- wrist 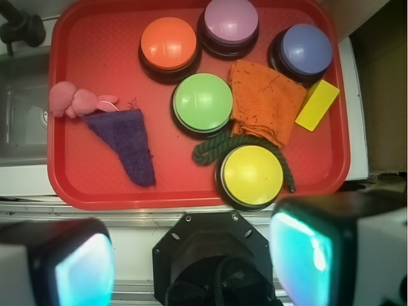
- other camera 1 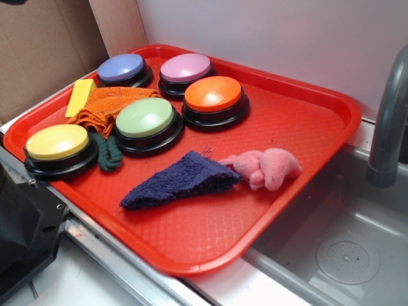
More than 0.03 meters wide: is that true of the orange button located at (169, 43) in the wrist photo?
yes
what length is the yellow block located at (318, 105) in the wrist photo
0.072 meters
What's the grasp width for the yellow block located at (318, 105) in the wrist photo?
0.037 meters
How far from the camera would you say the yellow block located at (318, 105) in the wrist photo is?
0.292 meters
